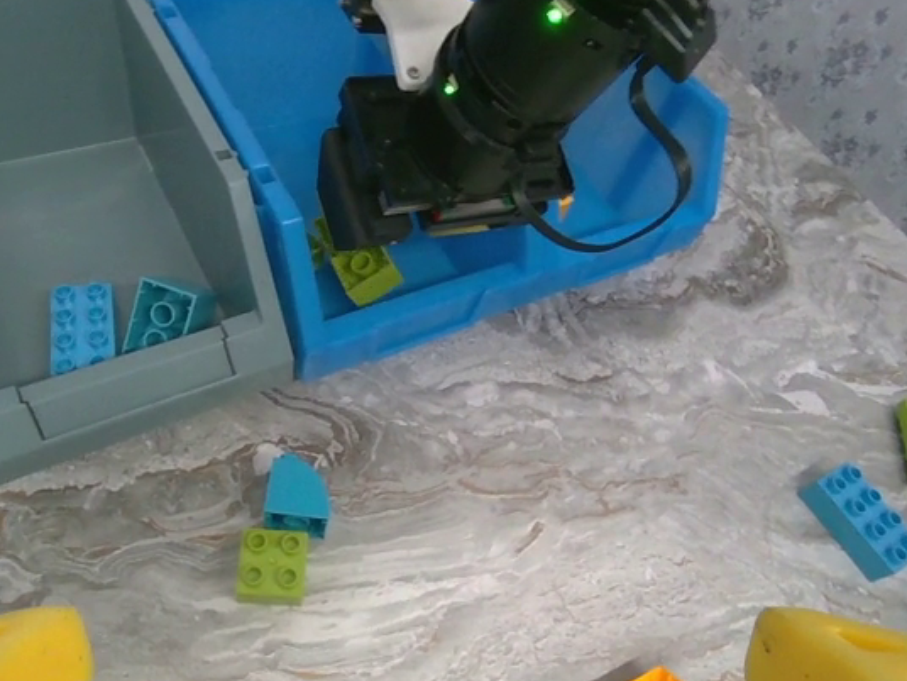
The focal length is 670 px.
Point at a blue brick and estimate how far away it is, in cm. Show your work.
Location: (860, 519)
Edges: (837, 540), (883, 501)
Span in the image = sqrt((883 - 837)**2 + (540 - 501)**2) = 60 px
Physical span ~ 3.7 cm
Depth = focal length * physical span / span in the image = 670 * 3.7 / 60 = 41.3 cm
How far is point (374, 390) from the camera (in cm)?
39.5
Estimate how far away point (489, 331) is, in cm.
43.4
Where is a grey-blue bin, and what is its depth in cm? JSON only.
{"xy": [29, 210], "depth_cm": 41.1}
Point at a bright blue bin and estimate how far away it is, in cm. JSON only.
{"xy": [434, 324], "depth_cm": 38.2}
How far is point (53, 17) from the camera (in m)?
0.370
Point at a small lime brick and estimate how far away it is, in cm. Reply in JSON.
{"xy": [273, 566], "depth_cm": 31.3}
